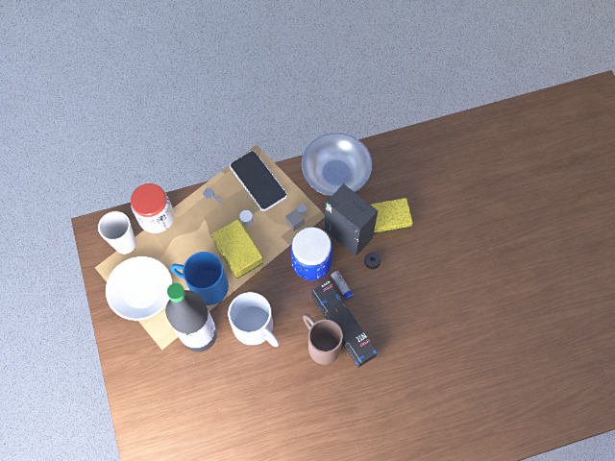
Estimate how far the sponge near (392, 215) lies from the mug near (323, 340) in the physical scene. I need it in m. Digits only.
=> 0.32
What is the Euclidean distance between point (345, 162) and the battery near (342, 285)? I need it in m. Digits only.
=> 0.30
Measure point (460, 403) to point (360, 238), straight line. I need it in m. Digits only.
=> 0.39
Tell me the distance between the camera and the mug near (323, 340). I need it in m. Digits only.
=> 1.60
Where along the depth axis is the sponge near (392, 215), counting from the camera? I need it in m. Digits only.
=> 1.68
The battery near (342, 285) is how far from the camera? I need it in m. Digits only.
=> 1.63
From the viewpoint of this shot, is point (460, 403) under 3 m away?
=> Yes.
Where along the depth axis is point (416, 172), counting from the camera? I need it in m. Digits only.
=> 1.75
